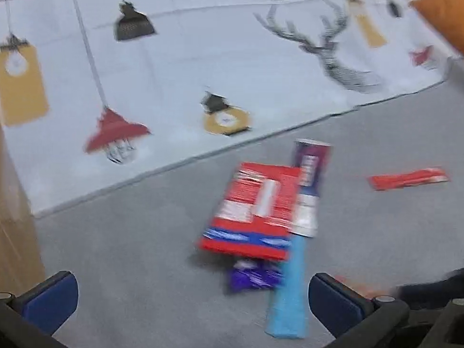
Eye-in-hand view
Exchanging the purple wrapper with the red bar, does the purple wrapper travel toward the image's left or right side?
right
If the purple wrapper and the red bar swapped places, would the purple wrapper end up farther left in the picture?
no
If the robot collected items in top-down order as shown in the photo, which of the purple wrapper or the red bar would be collected earlier?
the red bar
